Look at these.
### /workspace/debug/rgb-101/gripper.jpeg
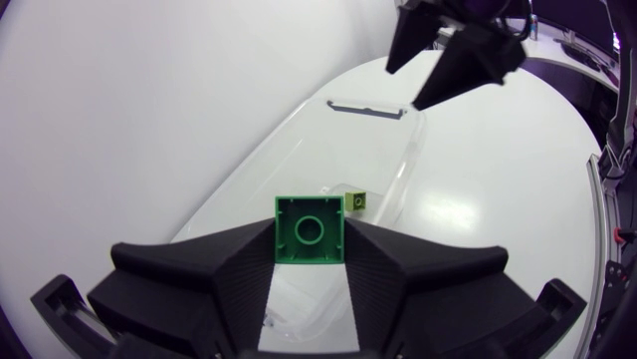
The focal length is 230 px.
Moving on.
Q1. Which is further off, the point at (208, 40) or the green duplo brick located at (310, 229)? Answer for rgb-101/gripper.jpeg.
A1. point at (208, 40)

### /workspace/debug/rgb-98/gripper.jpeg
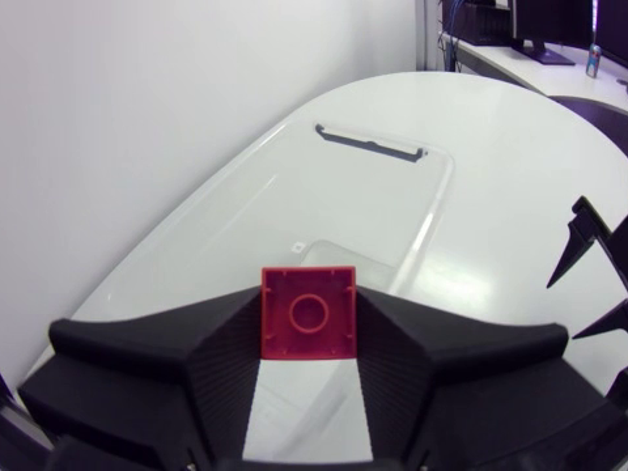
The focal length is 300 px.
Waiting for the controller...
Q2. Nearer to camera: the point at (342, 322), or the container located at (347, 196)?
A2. point at (342, 322)

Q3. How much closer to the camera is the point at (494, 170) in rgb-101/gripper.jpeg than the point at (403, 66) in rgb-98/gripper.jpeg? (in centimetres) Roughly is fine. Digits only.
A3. 86

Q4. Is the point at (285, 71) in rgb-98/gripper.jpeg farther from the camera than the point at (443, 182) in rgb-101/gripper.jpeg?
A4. Yep.

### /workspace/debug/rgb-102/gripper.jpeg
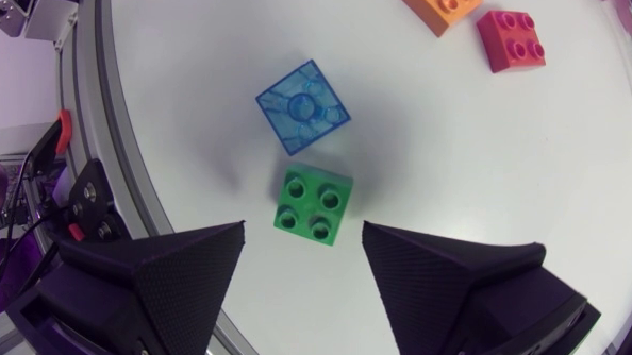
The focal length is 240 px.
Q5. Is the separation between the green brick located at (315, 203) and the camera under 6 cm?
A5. Nope.

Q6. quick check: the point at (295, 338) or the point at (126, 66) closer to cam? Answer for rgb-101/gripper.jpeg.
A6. point at (295, 338)

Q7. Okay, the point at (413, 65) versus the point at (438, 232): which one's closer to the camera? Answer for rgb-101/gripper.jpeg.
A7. point at (438, 232)

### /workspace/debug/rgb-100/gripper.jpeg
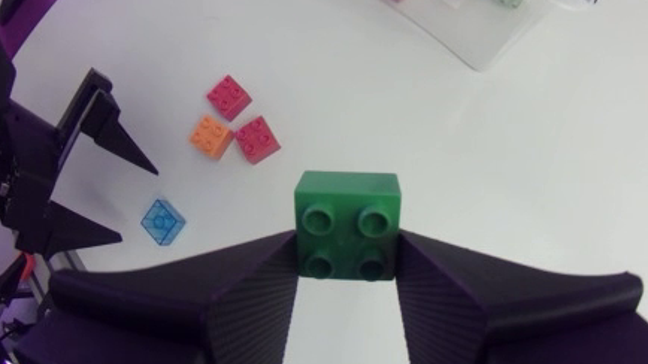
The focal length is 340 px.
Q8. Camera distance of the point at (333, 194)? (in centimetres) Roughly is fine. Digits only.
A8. 9

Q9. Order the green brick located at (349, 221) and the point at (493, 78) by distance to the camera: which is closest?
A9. green brick located at (349, 221)

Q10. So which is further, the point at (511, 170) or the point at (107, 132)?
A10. point at (511, 170)

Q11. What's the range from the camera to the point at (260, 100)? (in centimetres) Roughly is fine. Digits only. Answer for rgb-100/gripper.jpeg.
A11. 33

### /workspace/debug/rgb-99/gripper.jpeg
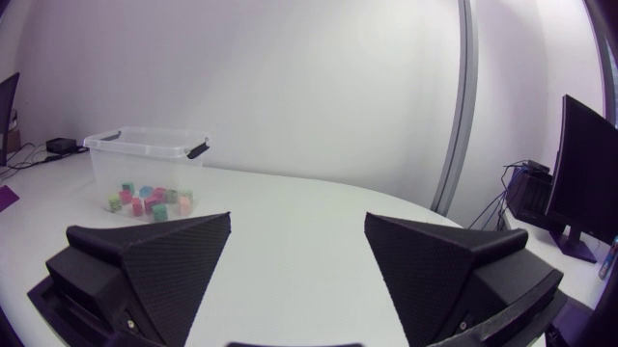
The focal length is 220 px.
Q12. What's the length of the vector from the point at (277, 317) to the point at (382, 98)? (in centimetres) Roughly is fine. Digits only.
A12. 77

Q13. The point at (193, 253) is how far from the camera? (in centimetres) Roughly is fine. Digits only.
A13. 7

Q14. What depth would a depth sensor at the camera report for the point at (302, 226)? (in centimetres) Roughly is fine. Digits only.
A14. 49

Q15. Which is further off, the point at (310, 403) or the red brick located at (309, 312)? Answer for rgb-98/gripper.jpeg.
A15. point at (310, 403)

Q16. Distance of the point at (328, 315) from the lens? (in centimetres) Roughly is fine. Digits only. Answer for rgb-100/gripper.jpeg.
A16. 29

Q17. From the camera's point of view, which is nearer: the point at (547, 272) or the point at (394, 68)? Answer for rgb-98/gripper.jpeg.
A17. point at (547, 272)

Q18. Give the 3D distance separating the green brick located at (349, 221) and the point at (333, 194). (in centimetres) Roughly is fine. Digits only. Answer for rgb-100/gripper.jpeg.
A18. 1

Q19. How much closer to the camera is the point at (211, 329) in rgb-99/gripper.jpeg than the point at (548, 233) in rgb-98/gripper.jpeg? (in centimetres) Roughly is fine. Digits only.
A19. 16

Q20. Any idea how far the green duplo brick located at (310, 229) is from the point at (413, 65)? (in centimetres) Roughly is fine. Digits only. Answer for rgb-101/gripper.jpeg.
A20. 81

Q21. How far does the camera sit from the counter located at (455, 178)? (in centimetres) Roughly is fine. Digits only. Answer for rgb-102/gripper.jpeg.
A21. 11

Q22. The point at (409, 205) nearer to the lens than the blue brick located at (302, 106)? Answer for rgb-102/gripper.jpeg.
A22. Nope.

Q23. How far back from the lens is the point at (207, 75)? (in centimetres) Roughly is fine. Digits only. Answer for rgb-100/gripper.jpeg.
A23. 34

